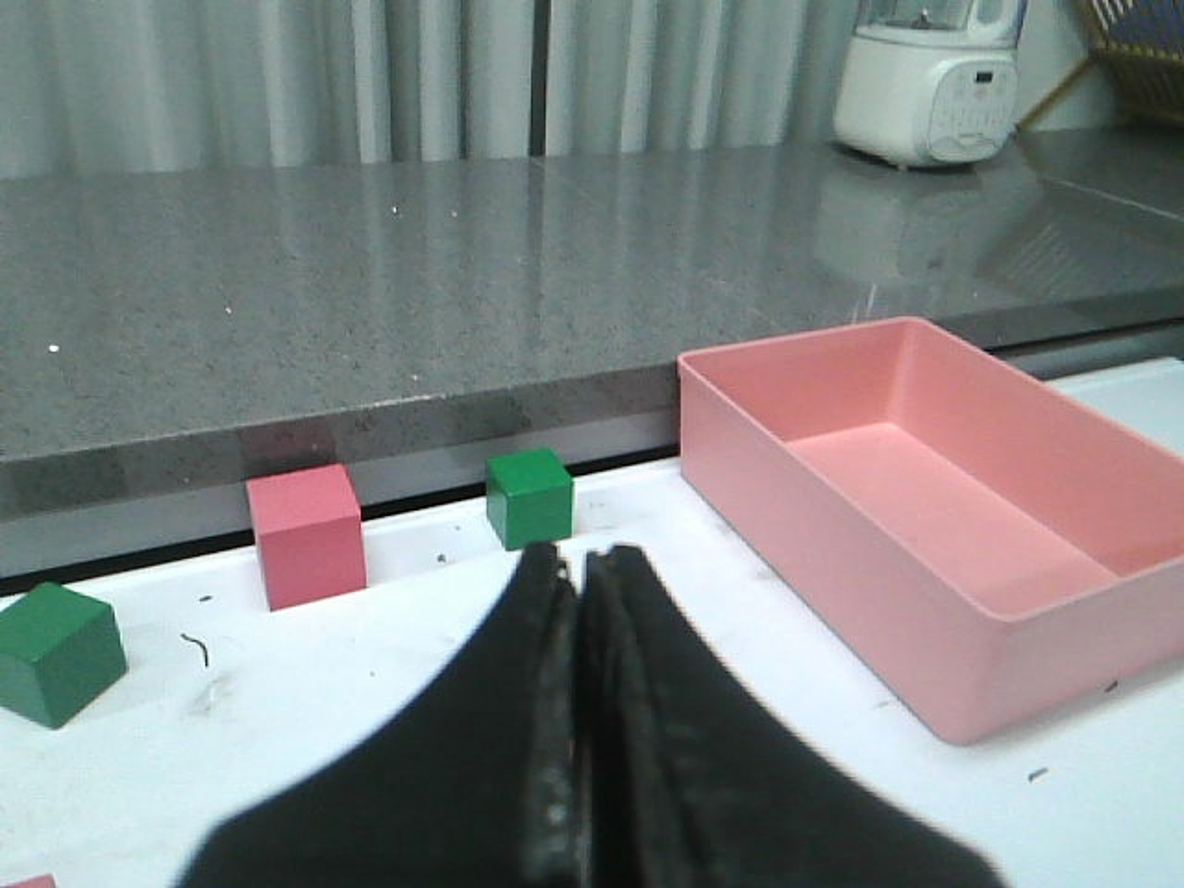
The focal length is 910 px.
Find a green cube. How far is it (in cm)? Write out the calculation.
Pixel: (63, 657)
Endpoints: (63, 587), (63, 722)
Apparent size = 722 − 587 = 135 px
Real size ≈ 6.9 cm
Depth = focal length × real size / apparent size = 910 × 6.9 / 135 = 46.5 cm
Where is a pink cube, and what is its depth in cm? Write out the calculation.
Pixel: (306, 517)
Endpoints: (297, 472), (322, 597)
Apparent size = √((322 − 297)² + (597 − 472)²) = 127 px
Real size ≈ 8.0 cm
Depth = focal length × real size / apparent size = 910 × 8.0 / 127 = 57.3 cm
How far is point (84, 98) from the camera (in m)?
0.999
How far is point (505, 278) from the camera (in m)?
0.812
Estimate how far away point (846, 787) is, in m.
0.068
